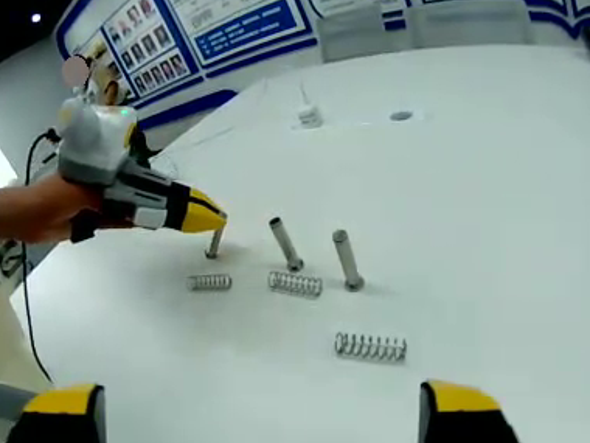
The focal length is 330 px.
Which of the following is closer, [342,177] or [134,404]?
[134,404]

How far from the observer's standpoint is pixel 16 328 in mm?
1833

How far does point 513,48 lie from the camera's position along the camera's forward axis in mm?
695

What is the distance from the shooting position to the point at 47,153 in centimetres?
337.5

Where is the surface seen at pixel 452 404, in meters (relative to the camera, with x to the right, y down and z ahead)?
(0.053, 0.059, 0.086)

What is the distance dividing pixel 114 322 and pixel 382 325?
11.94 inches

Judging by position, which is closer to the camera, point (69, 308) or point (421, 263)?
point (421, 263)

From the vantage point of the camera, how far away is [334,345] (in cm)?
23.0

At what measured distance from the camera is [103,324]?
0.339m

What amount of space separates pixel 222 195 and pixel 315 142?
0.178m

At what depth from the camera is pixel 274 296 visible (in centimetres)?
29.2

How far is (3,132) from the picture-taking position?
2850 millimetres

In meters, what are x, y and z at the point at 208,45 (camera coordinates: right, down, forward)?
(-0.721, -1.557, 2.511)

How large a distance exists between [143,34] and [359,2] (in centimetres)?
218.0

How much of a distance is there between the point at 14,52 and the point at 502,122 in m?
5.226

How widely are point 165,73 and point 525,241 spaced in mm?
3448

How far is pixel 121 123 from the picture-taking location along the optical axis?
25.4cm

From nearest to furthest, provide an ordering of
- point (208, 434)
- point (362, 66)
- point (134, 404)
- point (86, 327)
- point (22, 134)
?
point (208, 434) < point (134, 404) < point (86, 327) < point (362, 66) < point (22, 134)

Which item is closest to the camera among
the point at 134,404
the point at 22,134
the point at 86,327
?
the point at 134,404

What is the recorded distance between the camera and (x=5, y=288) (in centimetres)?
259.3

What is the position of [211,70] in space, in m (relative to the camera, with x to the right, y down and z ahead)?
(-0.730, -1.387, 2.695)

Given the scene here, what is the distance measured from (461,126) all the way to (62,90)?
497.3 cm

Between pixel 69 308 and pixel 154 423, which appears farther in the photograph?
pixel 69 308
